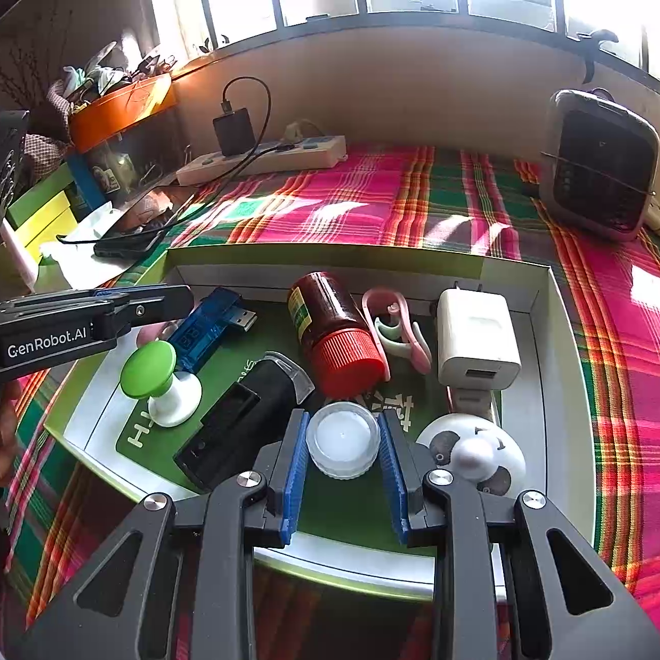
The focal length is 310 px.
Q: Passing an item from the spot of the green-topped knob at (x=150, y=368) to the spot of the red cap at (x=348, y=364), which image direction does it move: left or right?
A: right
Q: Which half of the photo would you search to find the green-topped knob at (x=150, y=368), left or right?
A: left
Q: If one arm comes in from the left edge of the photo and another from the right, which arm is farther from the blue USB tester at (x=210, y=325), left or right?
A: right
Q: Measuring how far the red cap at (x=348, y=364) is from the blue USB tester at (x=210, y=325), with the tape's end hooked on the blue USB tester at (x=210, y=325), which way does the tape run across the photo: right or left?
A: right
